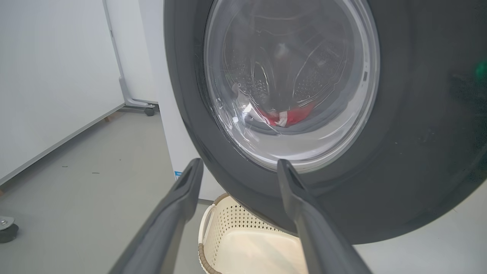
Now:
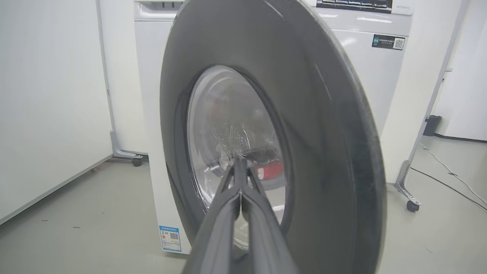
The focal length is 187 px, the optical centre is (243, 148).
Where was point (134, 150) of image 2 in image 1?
[145, 99]
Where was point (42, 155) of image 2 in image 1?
[52, 102]
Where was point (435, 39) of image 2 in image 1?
out of view
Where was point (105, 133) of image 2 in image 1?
[113, 80]
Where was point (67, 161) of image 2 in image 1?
[79, 108]
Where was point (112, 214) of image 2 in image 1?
[128, 161]
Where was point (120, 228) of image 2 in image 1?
[137, 174]
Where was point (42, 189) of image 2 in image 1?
[58, 136]
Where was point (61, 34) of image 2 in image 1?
out of view
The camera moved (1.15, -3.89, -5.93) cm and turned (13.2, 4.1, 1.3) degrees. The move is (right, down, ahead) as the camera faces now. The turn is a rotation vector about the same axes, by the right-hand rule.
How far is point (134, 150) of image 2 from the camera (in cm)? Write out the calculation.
In image 1: (145, 99)
Lens distortion: small
With the camera's turn undone = (145, 99) rotated by (-13.2, -4.1, -1.3) degrees = (130, 144)
Disparity in y = 144 - 150 = -6 px, too small to triangulate
Depth ~ 128.4 cm
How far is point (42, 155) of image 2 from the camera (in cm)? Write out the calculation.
In image 1: (52, 102)
Lens distortion: too large to triangulate
Depth ~ 79.8 cm
